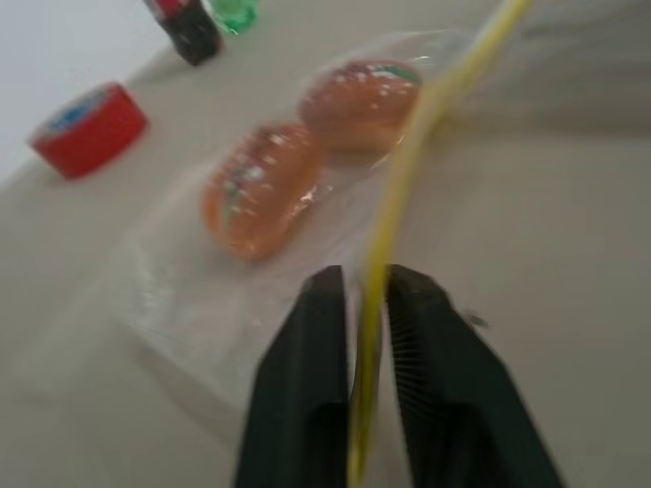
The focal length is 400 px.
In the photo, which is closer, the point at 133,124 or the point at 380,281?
the point at 380,281

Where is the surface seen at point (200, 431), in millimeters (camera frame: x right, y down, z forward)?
(-43, 64, 140)

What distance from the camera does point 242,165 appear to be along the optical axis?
197mm

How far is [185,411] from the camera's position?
0.151 m

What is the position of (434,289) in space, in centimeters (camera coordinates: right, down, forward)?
(2.2, 0.8, 8.0)

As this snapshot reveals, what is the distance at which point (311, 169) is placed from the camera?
20.9 centimetres

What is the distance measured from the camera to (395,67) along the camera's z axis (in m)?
0.202

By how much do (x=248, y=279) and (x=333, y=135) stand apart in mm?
88

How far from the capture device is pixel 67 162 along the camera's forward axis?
413 millimetres

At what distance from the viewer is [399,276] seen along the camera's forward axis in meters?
0.086

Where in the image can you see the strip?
(393, 212)

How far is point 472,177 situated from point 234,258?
12.0cm

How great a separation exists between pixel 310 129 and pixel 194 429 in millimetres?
157

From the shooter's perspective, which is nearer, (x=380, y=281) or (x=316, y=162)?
(x=380, y=281)

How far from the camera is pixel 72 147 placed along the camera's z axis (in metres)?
0.407

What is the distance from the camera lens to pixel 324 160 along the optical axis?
0.223 metres

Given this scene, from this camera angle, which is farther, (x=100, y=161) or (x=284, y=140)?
(x=100, y=161)

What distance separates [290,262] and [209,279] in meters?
0.047
